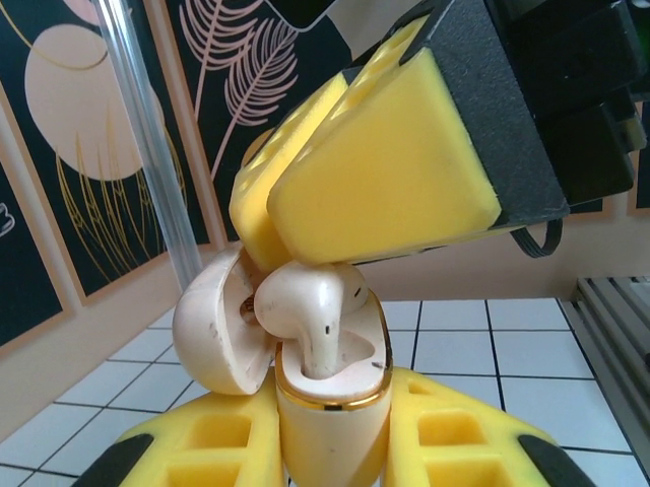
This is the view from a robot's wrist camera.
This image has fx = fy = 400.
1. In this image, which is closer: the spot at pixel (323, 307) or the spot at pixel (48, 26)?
The spot at pixel (323, 307)
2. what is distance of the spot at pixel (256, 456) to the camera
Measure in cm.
About 6 centimetres
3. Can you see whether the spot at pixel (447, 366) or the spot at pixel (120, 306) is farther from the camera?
The spot at pixel (120, 306)
